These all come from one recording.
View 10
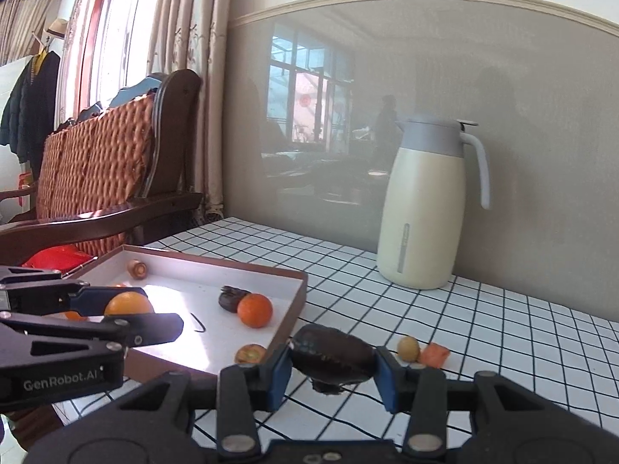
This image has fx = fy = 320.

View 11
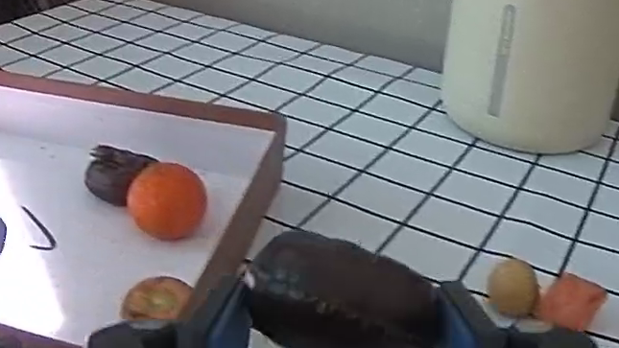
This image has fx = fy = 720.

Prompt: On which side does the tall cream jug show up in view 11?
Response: right

